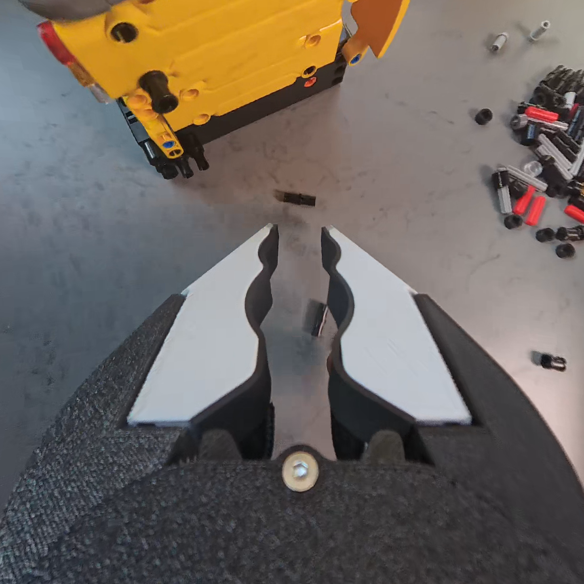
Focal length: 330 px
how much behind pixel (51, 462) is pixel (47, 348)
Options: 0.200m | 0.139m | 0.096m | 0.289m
0.096m

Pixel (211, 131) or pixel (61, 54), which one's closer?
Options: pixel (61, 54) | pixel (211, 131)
pixel (61, 54)

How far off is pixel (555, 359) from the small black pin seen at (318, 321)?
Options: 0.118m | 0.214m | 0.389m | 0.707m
0.118m

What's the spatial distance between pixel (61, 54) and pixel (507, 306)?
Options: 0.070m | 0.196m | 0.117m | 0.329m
0.196m

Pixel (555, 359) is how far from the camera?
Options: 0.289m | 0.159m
0.159m

